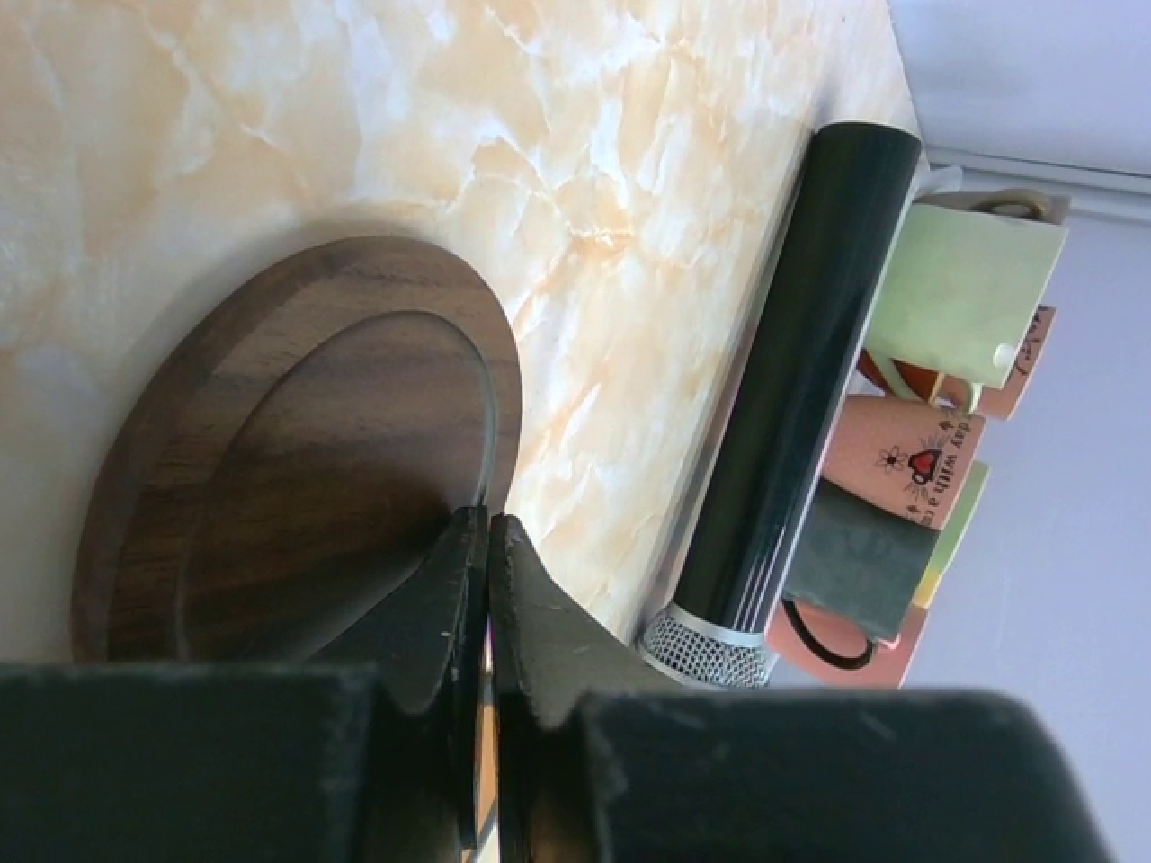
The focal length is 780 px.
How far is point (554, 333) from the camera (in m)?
0.17
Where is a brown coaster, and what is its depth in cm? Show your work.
Location: (324, 423)
Edge pixels: (72, 630), (496, 299)
Span in pixels = √((496 − 72)² + (630 − 299)²) = 538 px
Real span ≈ 8.2 cm
Depth = focal length × real span ÷ span in pixels = 780 × 8.2 ÷ 538 = 11.9 cm
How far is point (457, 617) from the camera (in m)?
0.09
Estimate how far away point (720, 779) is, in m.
0.03
